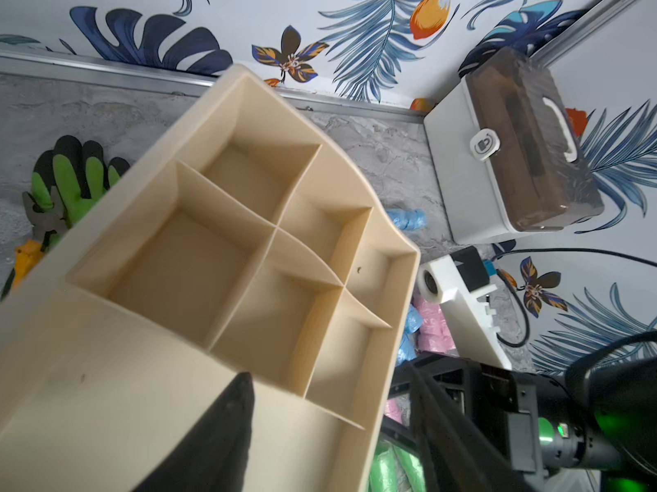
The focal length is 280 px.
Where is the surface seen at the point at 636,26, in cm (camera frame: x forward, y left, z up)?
(46.3, -55.5, 37.0)

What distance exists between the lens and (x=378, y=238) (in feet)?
0.669

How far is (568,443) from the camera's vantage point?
7.06 inches

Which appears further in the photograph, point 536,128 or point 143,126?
point 536,128

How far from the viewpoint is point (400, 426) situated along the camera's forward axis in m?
0.200

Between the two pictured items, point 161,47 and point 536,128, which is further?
point 536,128

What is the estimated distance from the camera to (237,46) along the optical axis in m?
0.426

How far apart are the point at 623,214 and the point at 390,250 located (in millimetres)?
613

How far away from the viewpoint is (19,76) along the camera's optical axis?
32.4 centimetres

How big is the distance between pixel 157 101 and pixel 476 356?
48.3cm

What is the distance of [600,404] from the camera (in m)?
0.181

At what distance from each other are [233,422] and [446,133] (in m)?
0.657

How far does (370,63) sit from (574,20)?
1.418 feet

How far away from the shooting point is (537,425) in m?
0.172

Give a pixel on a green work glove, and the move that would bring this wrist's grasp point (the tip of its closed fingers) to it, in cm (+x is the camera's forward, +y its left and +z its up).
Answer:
(70,178), offset (21.1, 28.9, 11.6)

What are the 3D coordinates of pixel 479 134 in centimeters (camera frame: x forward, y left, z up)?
(51.6, -29.3, 20.3)

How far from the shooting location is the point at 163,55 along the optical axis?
1.350 ft

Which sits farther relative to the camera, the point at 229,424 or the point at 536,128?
the point at 536,128
